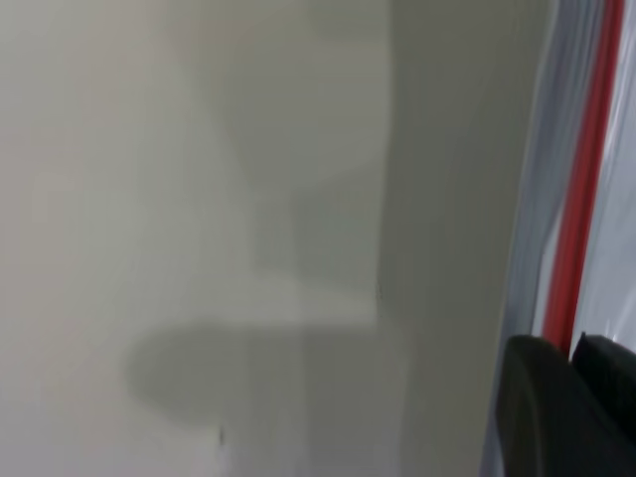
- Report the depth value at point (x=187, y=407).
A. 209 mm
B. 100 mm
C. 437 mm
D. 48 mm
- A
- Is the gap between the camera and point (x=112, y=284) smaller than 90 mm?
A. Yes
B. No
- B
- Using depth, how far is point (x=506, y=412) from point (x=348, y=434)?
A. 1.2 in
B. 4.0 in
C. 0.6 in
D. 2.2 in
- B
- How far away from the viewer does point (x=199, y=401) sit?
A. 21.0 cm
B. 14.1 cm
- A
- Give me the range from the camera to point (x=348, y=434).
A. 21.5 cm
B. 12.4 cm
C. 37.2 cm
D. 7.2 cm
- A
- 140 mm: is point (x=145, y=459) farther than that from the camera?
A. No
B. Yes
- B
